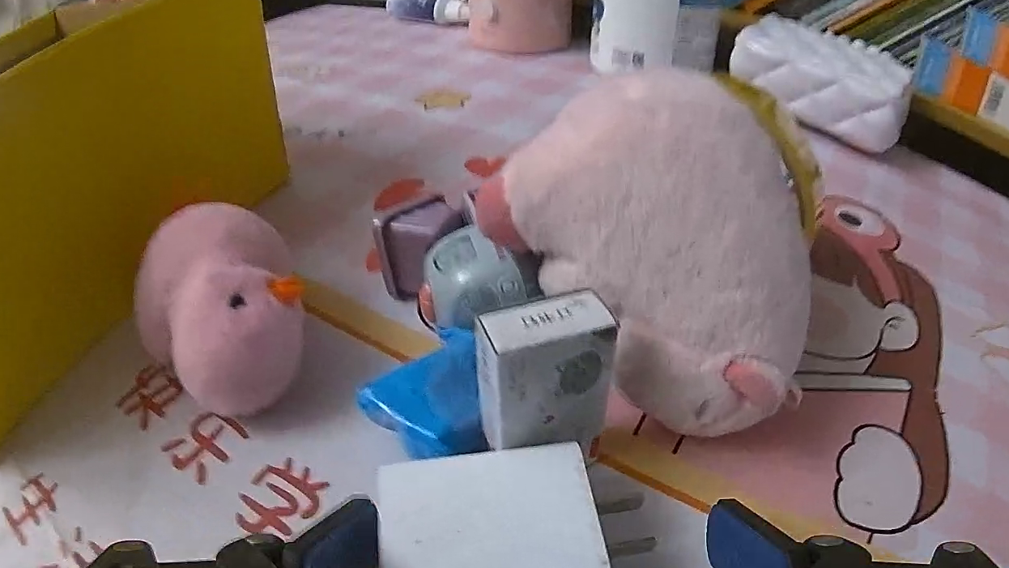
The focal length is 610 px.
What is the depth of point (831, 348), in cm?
21.6
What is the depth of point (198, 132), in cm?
22.3
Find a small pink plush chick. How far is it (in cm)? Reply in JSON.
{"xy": [225, 309], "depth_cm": 16.0}
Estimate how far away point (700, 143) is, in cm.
13.9
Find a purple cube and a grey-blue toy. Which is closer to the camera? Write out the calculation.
Purple cube: pixel (406, 239), depth ≈ 20.3 cm
Grey-blue toy: pixel (471, 279), depth ≈ 18.1 cm
Comparison: 18.1 < 20.3
Answer: grey-blue toy
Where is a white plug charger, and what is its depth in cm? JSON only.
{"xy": [491, 544], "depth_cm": 13.1}
